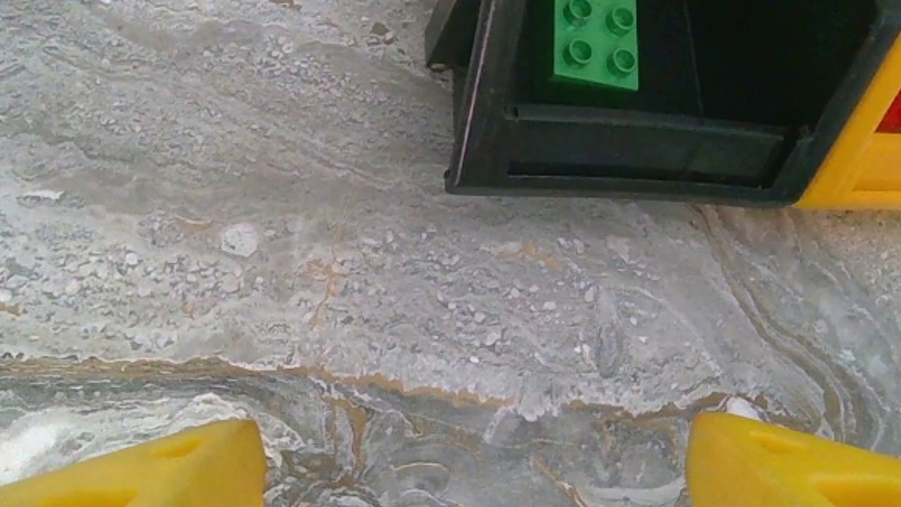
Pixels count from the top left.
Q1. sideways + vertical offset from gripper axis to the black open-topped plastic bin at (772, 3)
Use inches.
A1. Right by 4.0 in; up by 2.0 in.

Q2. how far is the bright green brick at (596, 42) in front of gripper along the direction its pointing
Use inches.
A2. Around 5.7 in.

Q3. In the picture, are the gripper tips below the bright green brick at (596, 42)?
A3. Yes.

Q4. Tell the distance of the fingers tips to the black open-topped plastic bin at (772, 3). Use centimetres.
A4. Around 18.6 cm.

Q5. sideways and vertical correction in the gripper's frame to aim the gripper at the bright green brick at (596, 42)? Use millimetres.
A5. Right by 42 mm; up by 37 mm.

